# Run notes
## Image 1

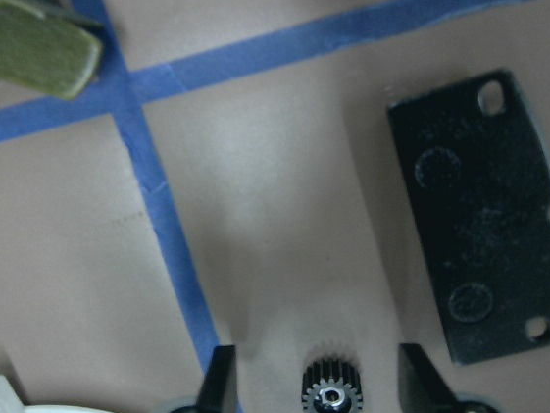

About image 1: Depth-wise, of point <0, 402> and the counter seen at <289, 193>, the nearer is the counter seen at <289, 193>.
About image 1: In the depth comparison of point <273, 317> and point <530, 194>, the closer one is point <530, 194>.
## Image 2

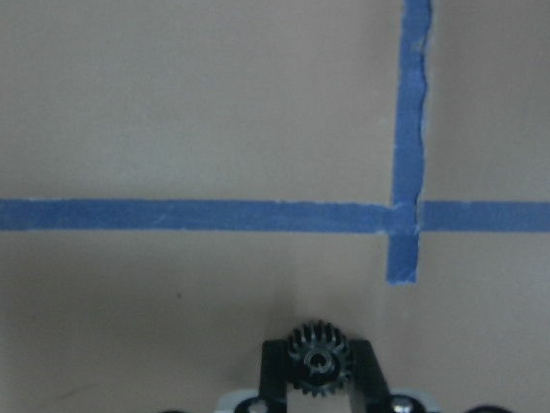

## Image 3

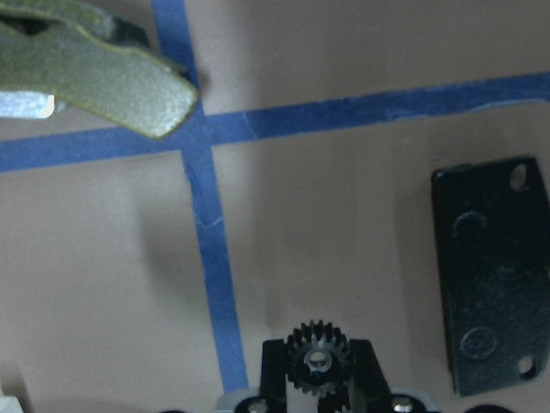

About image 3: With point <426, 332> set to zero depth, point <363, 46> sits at -31 millimeters.
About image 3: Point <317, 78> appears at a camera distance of 148 millimeters.
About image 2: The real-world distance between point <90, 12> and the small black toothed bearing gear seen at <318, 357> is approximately 126 millimeters.
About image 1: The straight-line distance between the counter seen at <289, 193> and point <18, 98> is 92 millimeters.
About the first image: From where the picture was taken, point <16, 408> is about 177 millimeters away.
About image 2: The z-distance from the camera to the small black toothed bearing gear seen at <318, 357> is 143 millimeters.
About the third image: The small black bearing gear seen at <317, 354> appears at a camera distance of 144 millimeters.
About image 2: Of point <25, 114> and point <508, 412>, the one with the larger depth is point <25, 114>.
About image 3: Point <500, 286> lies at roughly 161 millimeters from the camera.
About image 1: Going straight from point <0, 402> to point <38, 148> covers 98 millimeters.
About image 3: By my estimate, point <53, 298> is 164 millimeters from the camera.
